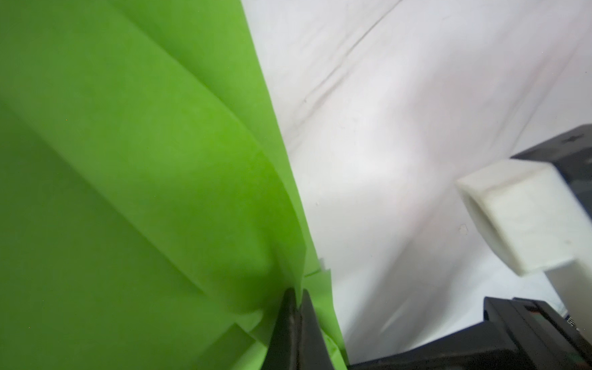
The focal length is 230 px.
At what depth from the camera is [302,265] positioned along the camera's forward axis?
0.092 m

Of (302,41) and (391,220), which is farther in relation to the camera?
(391,220)

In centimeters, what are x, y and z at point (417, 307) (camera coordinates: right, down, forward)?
(7.5, 7.1, 14.2)

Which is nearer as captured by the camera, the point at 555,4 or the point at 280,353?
the point at 280,353

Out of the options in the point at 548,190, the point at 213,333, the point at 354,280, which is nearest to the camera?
the point at 548,190

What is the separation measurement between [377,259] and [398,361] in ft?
0.149

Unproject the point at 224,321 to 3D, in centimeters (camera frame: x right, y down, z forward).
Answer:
(-2.6, 4.6, 8.4)

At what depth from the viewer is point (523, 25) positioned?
0.138 m

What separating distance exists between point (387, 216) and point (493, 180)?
0.162ft

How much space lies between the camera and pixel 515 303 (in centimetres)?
12.2

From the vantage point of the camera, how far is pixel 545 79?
161 millimetres

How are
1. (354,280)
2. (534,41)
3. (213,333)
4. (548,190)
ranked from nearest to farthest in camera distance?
(548,190), (213,333), (354,280), (534,41)

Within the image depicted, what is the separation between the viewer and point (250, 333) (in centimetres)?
8.9

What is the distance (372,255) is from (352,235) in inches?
0.74

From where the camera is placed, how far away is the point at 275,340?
0.069m

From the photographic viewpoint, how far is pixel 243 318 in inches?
3.41

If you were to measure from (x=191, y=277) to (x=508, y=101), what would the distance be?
0.202 m

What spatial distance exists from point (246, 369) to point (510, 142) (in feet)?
0.664

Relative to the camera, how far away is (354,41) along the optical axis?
0.089 meters

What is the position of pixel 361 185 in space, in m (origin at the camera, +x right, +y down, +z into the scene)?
(0.030, 0.000, 0.104)

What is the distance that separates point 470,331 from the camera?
0.112m

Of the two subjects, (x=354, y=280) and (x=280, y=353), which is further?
(x=354, y=280)

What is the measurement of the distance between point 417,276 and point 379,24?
128mm
